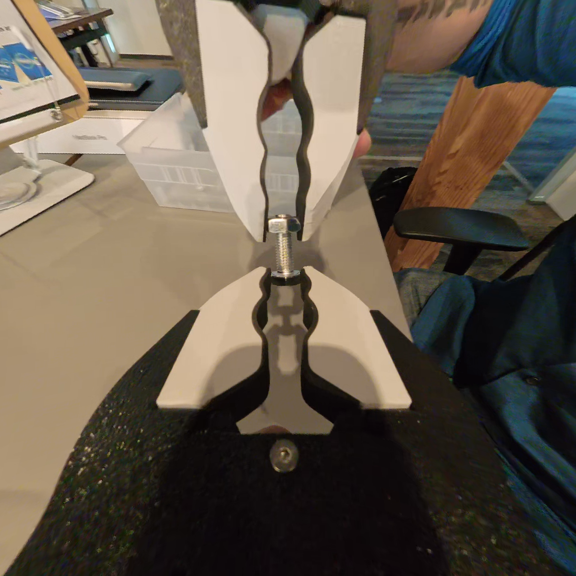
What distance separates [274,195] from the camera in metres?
0.354

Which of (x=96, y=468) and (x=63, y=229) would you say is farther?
(x=63, y=229)

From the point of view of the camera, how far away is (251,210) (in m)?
0.118

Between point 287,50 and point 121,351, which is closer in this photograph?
point 287,50

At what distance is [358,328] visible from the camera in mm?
86

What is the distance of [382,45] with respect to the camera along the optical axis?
0.335 feet

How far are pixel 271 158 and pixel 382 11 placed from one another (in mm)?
218

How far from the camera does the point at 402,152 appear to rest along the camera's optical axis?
7.312 ft

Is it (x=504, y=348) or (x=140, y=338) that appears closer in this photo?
(x=140, y=338)

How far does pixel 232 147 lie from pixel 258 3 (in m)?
0.059

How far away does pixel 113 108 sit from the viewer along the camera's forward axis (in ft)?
1.523

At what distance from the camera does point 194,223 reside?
38.4 centimetres

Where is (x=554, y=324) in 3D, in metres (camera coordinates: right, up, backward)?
(0.295, -0.040, -0.268)

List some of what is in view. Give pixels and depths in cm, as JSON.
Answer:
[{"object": "bolt", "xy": [282, 254], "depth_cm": 12.9}, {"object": "table", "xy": [125, 280], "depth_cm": 31.5}, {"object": "nut", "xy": [283, 225], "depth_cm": 12.2}]

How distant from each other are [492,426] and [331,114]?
0.405 metres

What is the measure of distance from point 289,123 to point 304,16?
385 mm

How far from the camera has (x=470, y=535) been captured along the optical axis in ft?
0.129

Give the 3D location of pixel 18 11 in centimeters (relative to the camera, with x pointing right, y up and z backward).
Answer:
(-33.8, 34.6, -30.2)
